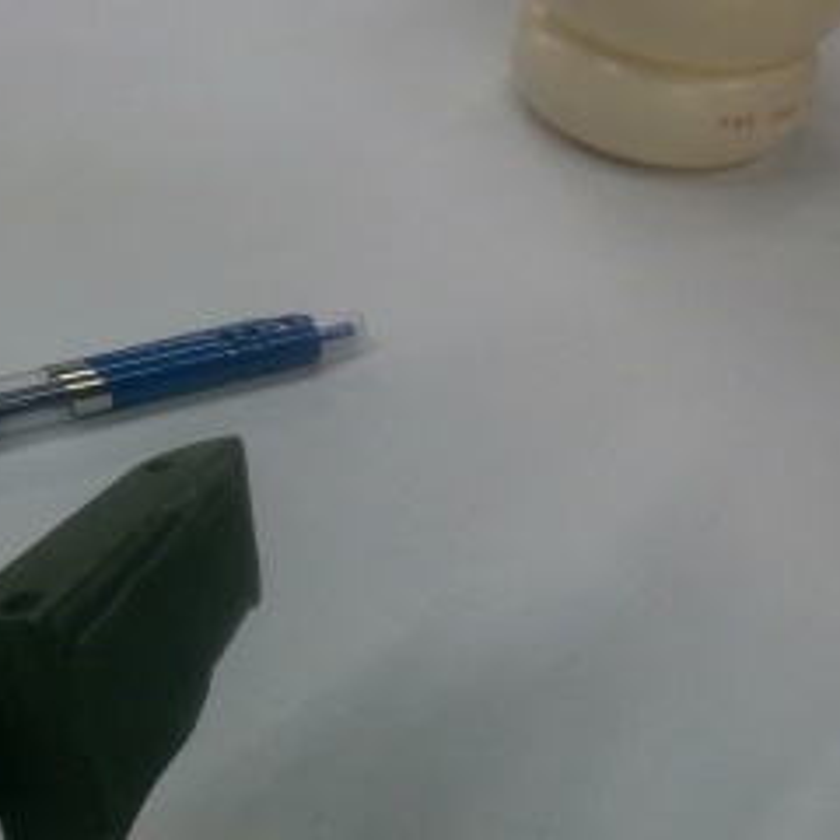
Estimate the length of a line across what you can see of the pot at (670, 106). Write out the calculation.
Real size ~ 9.2 cm
Opposite edges: (516, 84), (813, 84)
Size in pixels = 813 - 516 = 297 px
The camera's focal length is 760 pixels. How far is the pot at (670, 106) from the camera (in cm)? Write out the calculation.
Depth = focal length * real size / size in pixels = 760 * 9.2 / 297 = 23.5 cm
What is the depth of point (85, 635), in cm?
5.8
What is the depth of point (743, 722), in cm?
13.0
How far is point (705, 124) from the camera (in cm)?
22.3
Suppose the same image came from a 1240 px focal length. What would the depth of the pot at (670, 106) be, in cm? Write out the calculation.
Depth = focal length * real size / size in pixels = 1240 * 9.2 / 297 = 38.4 cm
